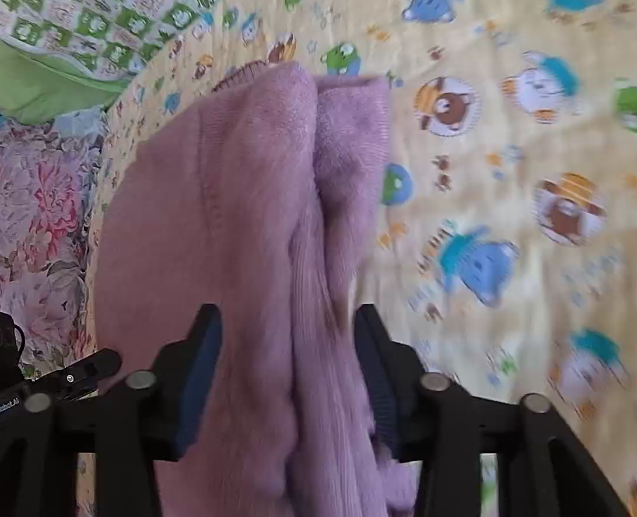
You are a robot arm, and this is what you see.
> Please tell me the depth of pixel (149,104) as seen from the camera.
Around 0.365m.
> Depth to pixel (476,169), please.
Close to 0.146m.
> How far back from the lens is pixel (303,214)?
Close to 0.130m.
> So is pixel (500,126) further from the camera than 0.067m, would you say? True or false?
true
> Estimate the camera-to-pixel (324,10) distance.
It's about 0.193m away.
